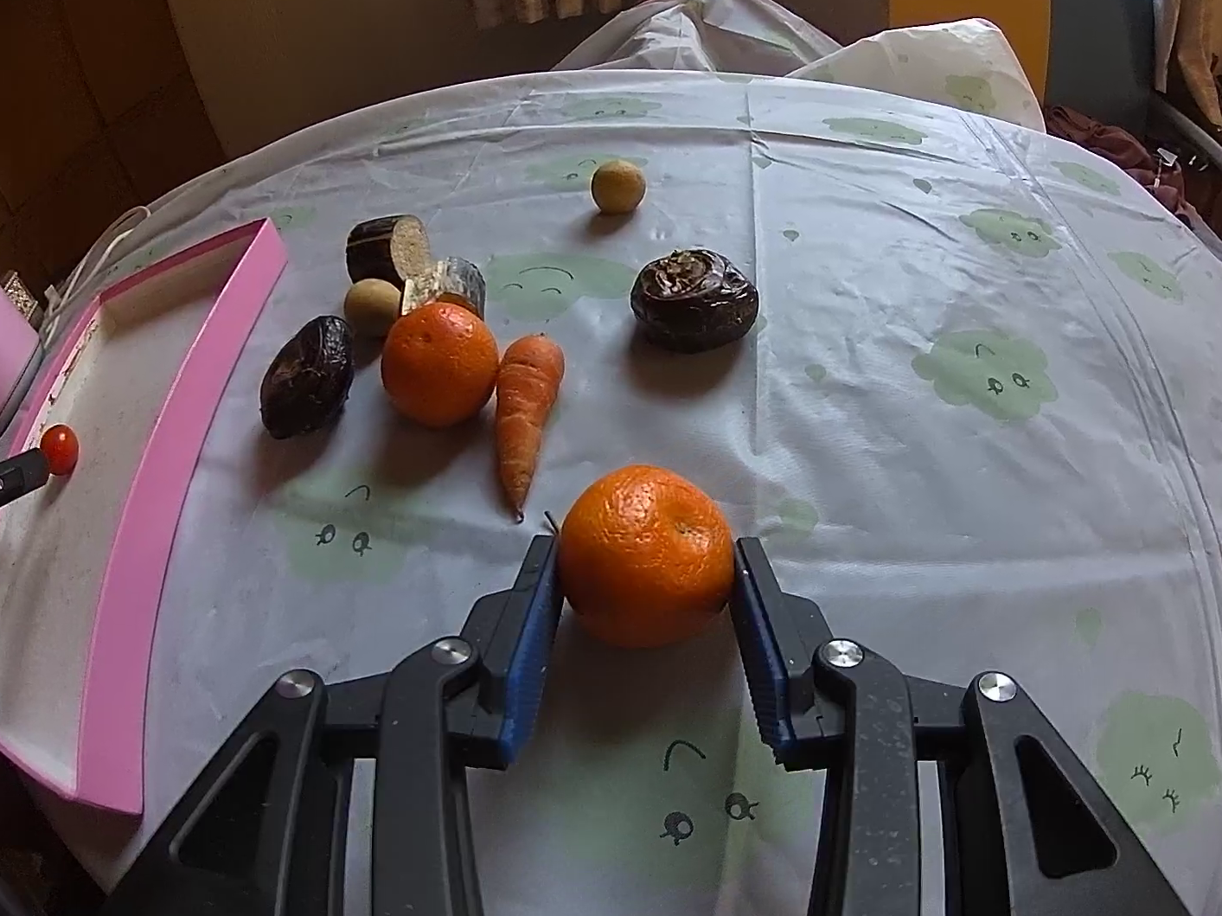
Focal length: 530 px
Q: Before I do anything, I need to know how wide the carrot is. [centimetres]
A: ~1.6 centimetres.
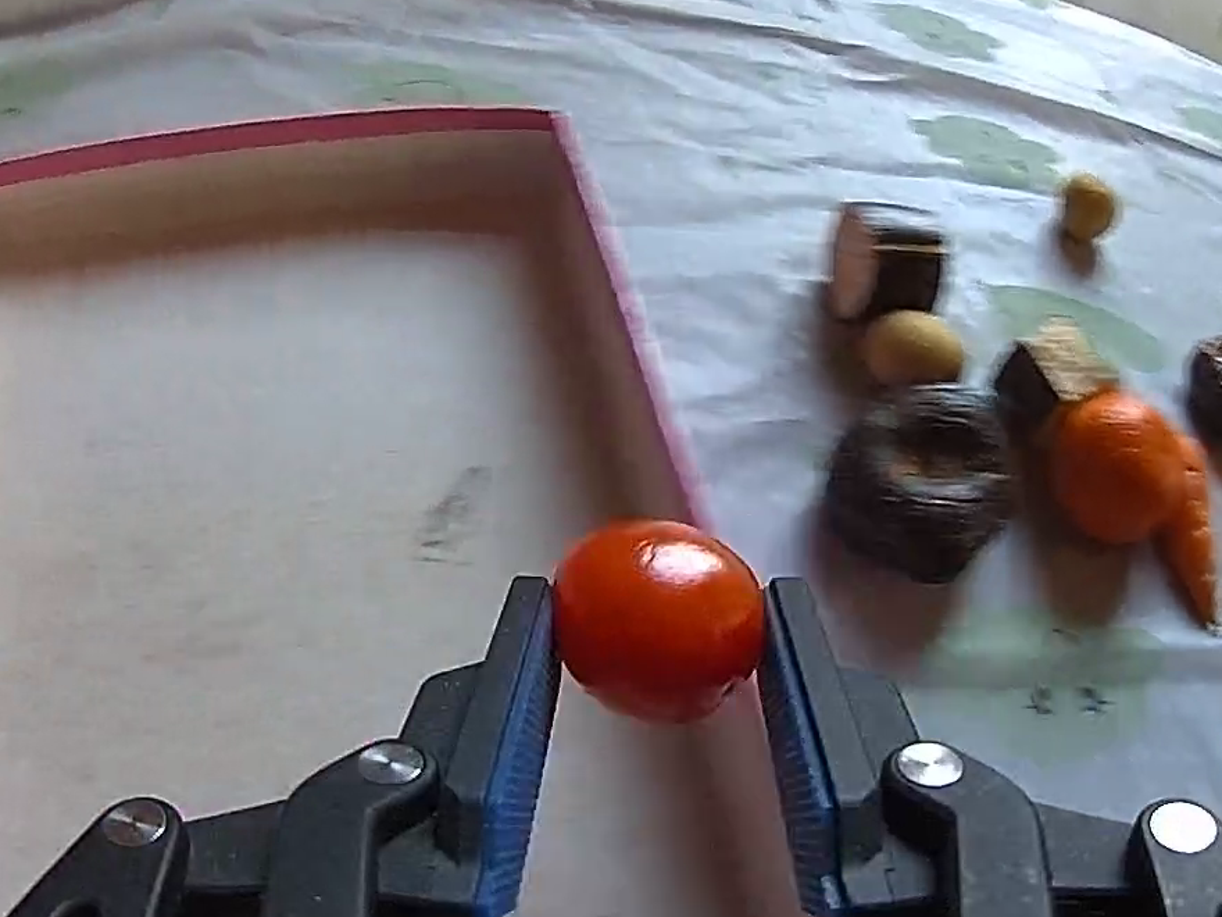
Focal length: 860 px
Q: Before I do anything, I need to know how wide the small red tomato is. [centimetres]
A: ~2.7 centimetres.
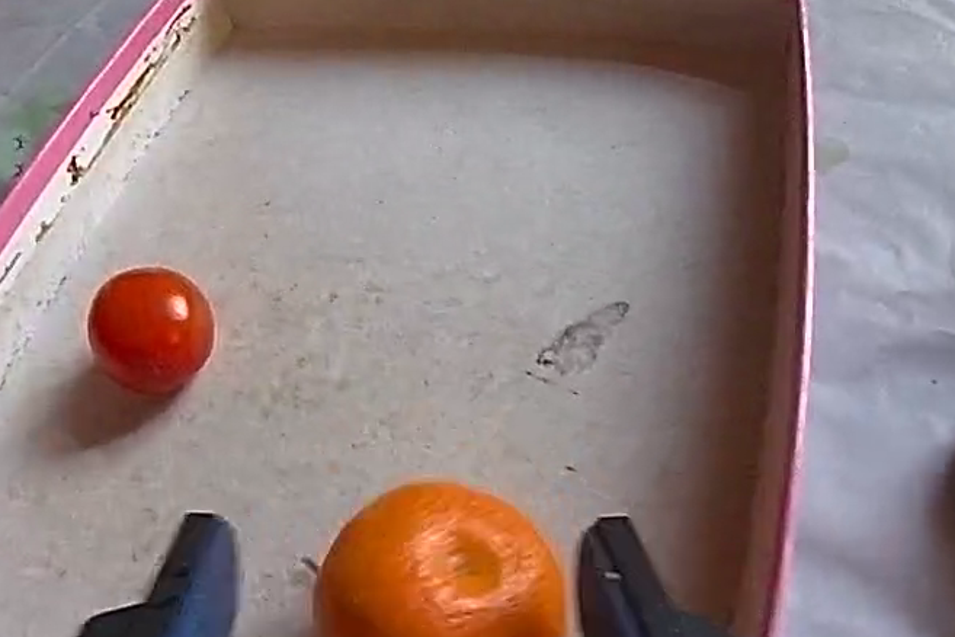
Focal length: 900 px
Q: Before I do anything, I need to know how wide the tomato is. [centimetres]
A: ~3.0 centimetres.
